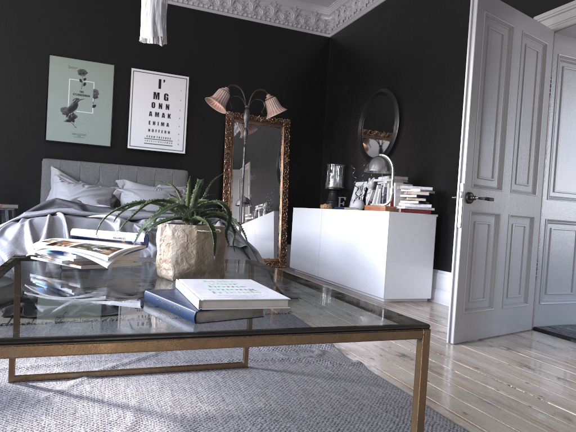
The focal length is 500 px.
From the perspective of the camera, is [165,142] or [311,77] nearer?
[165,142]

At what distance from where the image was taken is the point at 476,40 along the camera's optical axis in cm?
329

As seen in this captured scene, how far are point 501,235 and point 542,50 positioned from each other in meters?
1.50

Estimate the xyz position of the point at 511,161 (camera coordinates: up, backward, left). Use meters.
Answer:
(0.47, -3.63, -1.63)

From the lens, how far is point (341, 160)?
7.12 metres

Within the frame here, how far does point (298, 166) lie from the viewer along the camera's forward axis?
755 cm

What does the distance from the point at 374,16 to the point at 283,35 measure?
1.50 metres

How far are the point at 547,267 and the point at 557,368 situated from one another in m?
1.38

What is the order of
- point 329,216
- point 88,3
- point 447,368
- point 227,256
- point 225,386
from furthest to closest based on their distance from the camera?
point 88,3, point 329,216, point 227,256, point 447,368, point 225,386

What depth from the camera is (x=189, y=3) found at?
6809 mm

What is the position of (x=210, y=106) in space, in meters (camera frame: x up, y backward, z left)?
(1.68, -7.01, 1.09)

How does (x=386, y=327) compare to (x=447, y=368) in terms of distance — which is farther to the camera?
(x=447, y=368)

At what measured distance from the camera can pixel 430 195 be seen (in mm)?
5232

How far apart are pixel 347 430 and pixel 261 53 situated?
6.30 metres

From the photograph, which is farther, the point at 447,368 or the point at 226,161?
the point at 226,161

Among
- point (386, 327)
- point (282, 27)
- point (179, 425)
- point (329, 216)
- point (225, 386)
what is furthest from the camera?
point (282, 27)

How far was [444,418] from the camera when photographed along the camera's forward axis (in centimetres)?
207

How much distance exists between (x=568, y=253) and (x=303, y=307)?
3.66m

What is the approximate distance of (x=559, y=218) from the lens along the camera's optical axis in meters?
4.07

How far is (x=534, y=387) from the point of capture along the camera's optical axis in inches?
101

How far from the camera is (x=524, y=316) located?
3.88 metres

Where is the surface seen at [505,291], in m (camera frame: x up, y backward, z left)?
(-0.49, -3.73, -1.63)

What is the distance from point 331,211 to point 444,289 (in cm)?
163
